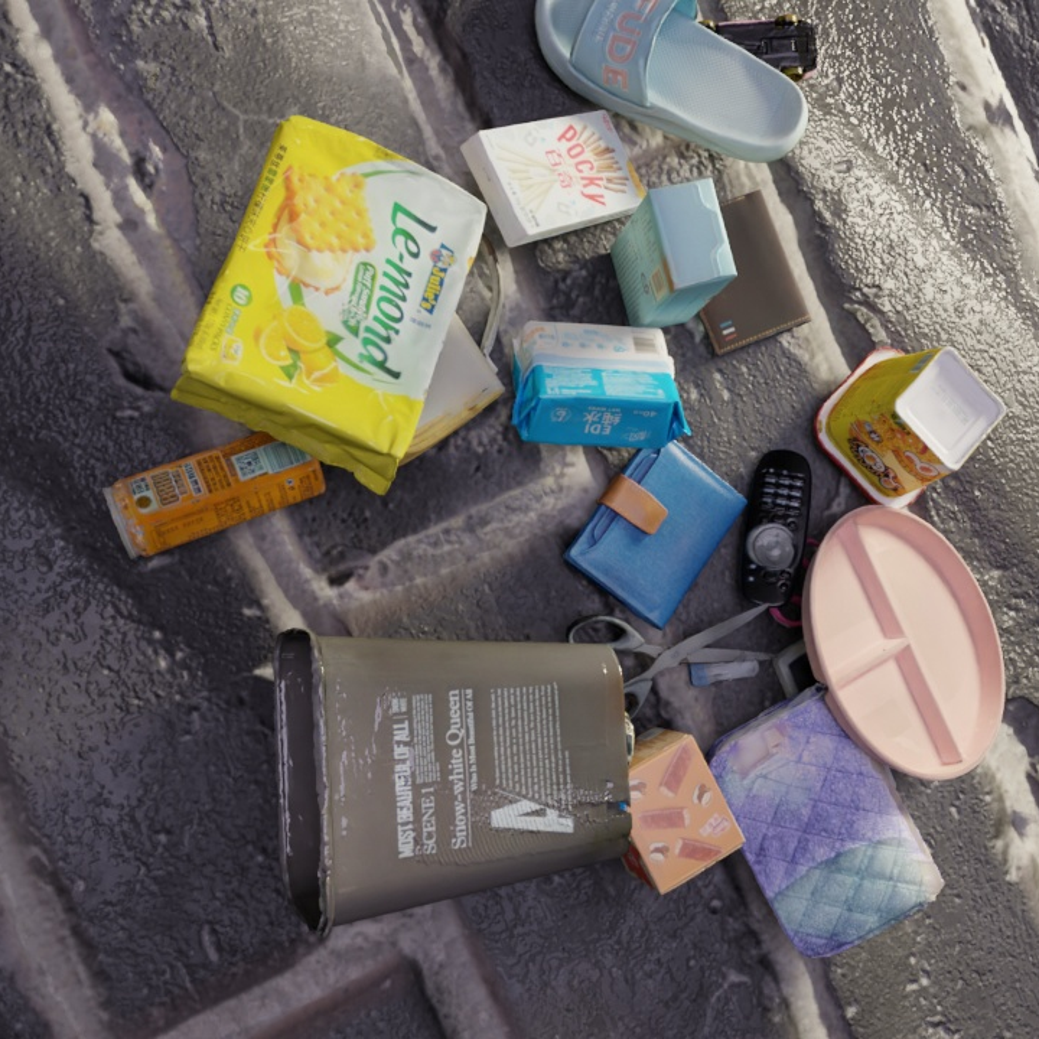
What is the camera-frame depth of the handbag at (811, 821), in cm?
105.9
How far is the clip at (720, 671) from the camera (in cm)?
108.3
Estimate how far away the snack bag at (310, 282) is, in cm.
92.6
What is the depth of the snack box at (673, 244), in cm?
101.5
